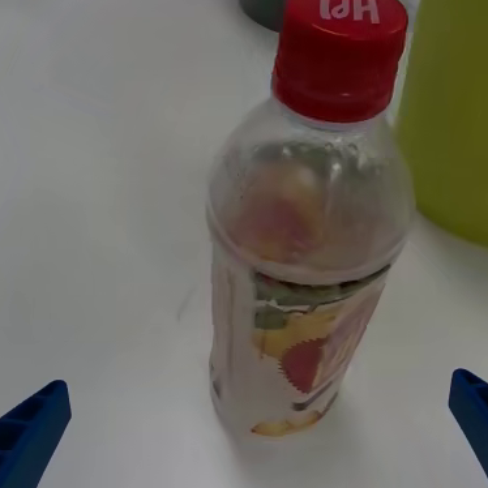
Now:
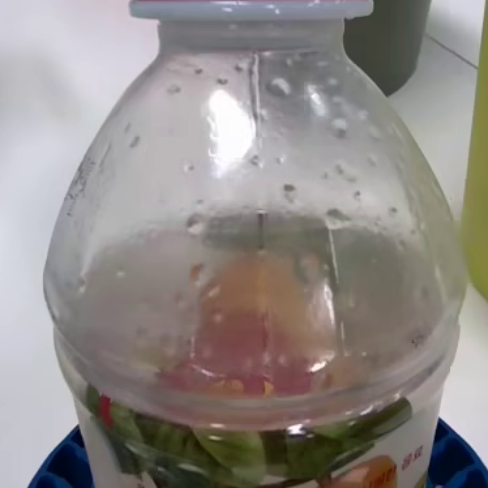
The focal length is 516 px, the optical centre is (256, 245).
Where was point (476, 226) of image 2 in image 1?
[408, 117]
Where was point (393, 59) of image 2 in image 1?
out of view
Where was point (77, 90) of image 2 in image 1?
out of view
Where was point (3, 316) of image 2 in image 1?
out of view
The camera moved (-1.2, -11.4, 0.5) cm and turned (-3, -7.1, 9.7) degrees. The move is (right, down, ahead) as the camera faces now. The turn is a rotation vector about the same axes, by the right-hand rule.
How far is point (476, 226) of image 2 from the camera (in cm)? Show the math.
In image 1: (408, 117)
Lens distortion: small
Corrected for the turn = (408, 117) rotated by (3, 7.1, -9.7) degrees = (455, 51)
Shift in y = 51 - 226 = -175 px
Pixels from centre = 51 - 245 = -194 px
Depth = (focal length * move down - pixels from centre * move ahead) / shift = (516 * (-11.4) - (-194) * 0.5) / (-175) = (-5882.4 - (-97)) / (-175) = -5785.4 / (-175) = 33.1 cm
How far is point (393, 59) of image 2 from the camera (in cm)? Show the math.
In image 1: out of view, so can't triangulate
Depth ~ 46.2 cm
